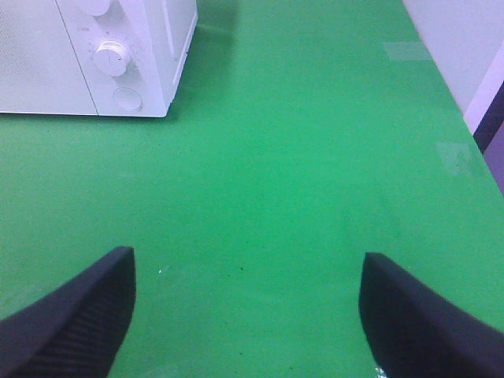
[request] From the wrist camera's view, if the gripper slides right, is it moving toward or away from the knob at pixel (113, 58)?
[reply] away from
[request] If the right side of the image is trimmed away right up to the gripper, is the knob removed?
[reply] no
